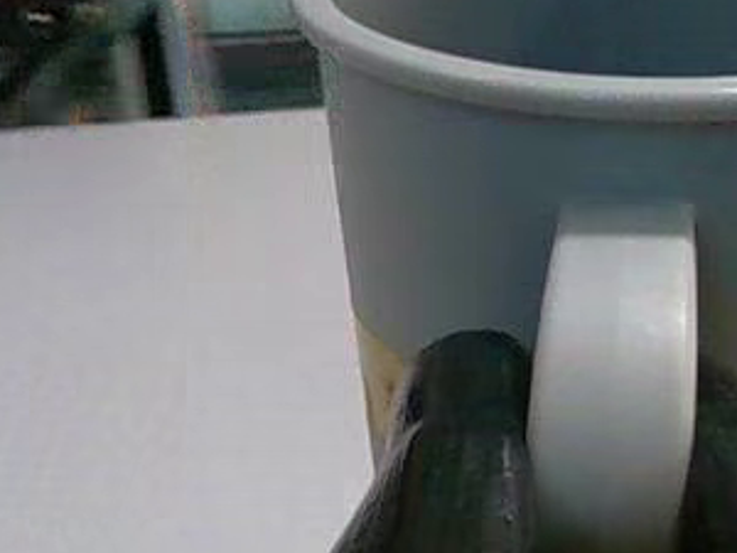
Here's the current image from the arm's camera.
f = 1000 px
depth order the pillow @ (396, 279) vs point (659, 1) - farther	can't see any pillow
